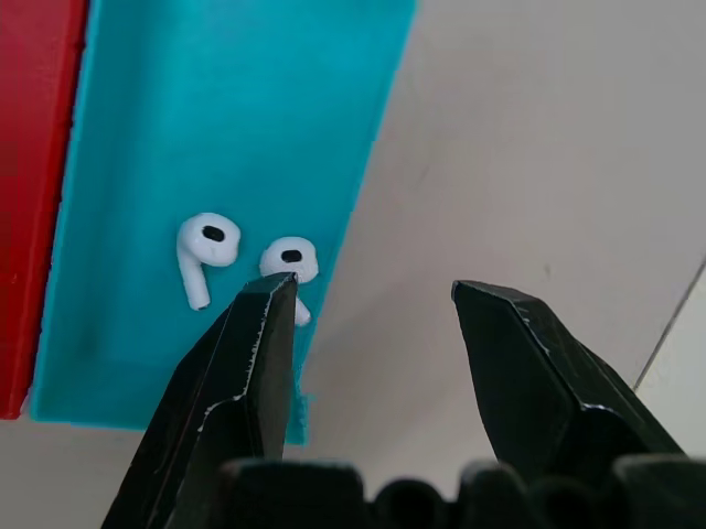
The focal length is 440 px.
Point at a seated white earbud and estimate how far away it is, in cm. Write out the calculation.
Pixel: (210, 237)
Edge pixels: (197, 309), (212, 213)
Span in pixels = sqrt((212 - 197)^2 + (309 - 213)^2) = 97 px
Actual span: about 3.0 cm
Distance from the camera = focal length * actual span / span in pixels = 440 * 3.0 / 97 = 13.6 cm
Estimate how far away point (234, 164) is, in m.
0.13
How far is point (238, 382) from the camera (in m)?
0.06
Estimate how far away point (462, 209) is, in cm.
15.4
